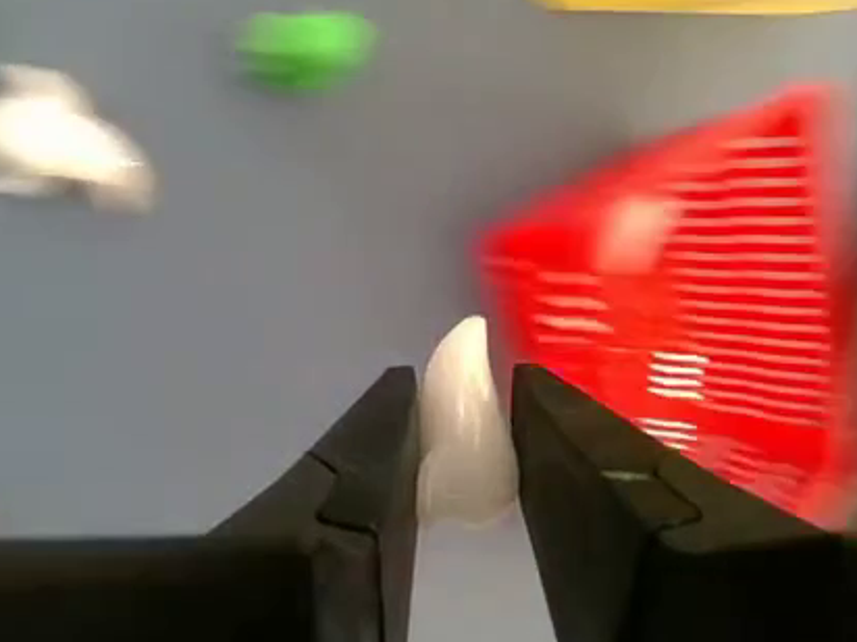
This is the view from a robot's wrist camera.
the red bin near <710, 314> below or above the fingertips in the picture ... above
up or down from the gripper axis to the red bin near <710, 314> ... down
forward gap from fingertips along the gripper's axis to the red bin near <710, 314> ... 15 cm
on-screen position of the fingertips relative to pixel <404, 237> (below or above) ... below
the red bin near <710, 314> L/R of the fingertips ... right
